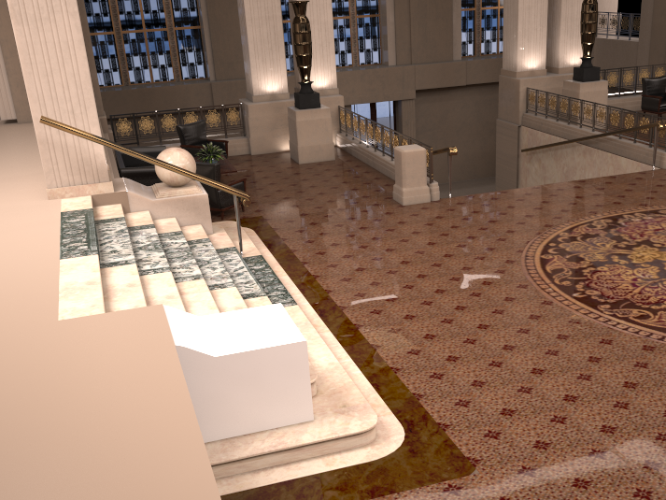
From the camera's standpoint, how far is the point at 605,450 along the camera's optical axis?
5.72m

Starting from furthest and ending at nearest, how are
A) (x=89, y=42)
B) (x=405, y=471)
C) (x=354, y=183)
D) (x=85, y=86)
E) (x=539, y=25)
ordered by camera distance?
1. (x=539, y=25)
2. (x=89, y=42)
3. (x=354, y=183)
4. (x=85, y=86)
5. (x=405, y=471)

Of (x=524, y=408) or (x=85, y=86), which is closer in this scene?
(x=524, y=408)

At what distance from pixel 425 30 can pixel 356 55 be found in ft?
6.90

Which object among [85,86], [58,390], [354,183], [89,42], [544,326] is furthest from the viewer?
[89,42]

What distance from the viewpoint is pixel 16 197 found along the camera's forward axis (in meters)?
10.1

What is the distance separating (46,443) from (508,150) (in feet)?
51.2

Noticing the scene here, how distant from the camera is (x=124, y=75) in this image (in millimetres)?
23028

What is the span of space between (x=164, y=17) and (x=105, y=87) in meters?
2.44

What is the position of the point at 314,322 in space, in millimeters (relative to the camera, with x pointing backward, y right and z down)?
(-8356, -189, 742)

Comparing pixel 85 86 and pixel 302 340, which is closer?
pixel 302 340

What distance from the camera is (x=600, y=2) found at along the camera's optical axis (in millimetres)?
23495

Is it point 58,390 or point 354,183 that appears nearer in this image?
point 58,390

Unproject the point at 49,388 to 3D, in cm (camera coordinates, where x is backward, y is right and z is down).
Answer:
(-515, -176, 86)

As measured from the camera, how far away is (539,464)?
18.5 feet

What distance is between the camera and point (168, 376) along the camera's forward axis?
5.20 m

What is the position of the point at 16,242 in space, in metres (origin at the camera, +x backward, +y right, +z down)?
(-8.30, -3.09, -0.06)

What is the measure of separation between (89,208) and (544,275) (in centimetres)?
514

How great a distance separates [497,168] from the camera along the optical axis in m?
19.4

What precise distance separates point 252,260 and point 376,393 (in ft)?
11.7

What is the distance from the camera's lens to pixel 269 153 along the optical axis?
16802 mm

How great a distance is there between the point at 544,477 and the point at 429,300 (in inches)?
136

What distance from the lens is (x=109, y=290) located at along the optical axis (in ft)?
23.7
